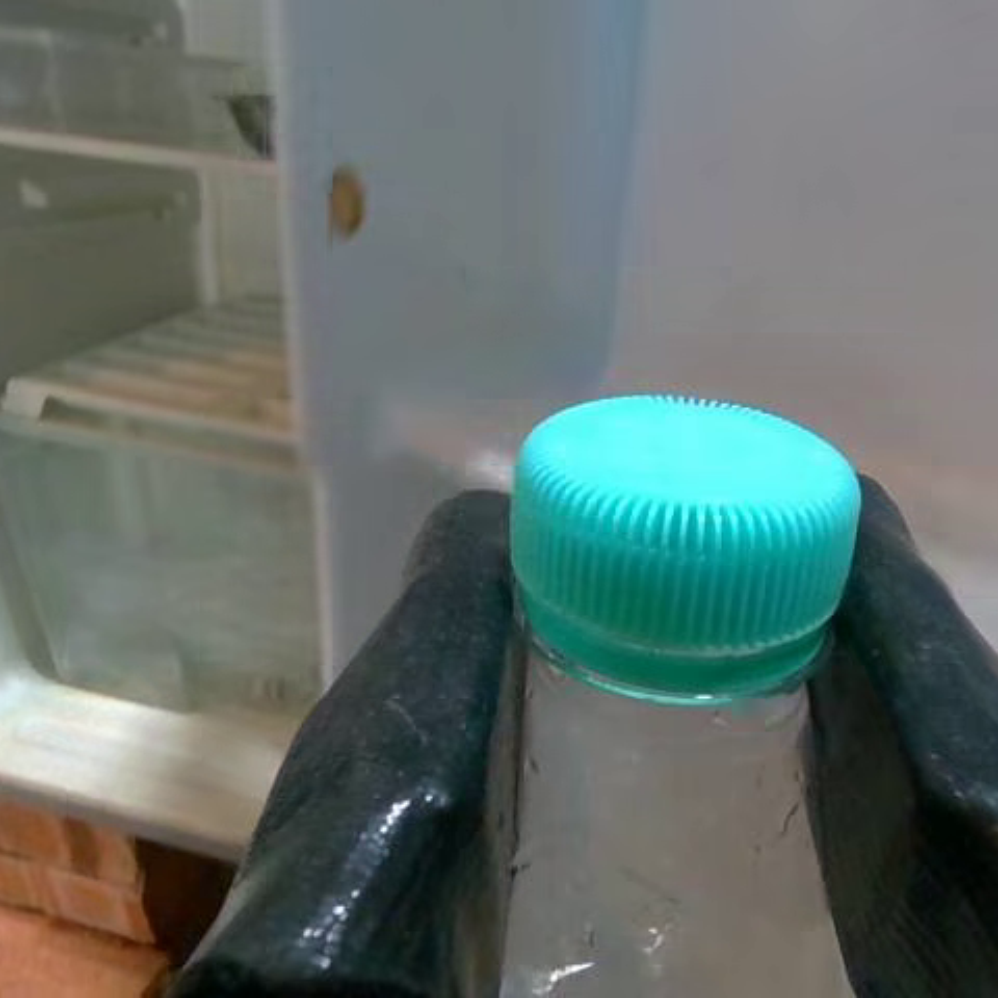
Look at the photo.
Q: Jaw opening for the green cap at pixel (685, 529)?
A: About 0.028 meters.
